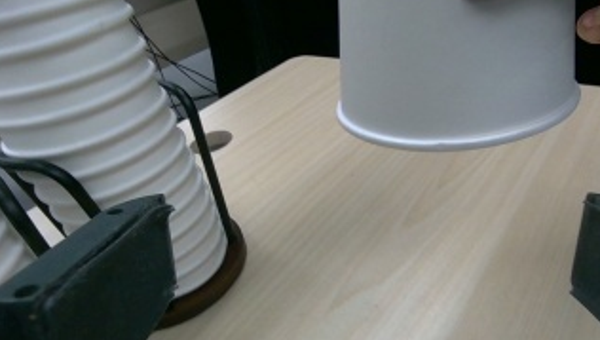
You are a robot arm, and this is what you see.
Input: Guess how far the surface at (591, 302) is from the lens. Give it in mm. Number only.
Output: 81
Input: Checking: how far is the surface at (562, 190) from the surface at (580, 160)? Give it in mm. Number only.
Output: 44
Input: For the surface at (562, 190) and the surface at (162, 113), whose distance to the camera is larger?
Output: surface at (562, 190)
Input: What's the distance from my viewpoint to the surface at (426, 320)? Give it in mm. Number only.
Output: 230
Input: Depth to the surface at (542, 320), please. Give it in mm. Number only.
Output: 213
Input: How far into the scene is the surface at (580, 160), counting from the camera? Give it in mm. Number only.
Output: 311
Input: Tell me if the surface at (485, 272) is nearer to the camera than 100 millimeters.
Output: No
